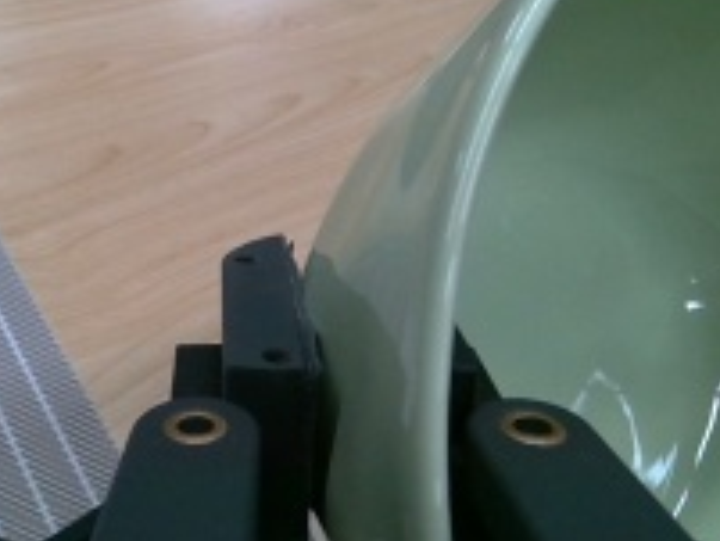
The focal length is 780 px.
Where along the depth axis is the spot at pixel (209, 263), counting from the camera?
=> 27.5 cm
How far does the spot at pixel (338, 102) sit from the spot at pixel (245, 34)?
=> 7.1 cm
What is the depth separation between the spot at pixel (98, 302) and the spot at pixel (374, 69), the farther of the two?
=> 13.7 cm
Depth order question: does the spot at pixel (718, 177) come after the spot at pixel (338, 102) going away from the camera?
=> no
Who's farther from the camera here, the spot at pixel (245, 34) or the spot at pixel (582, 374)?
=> the spot at pixel (245, 34)
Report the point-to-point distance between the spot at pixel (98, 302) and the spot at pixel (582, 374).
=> 17.1 cm
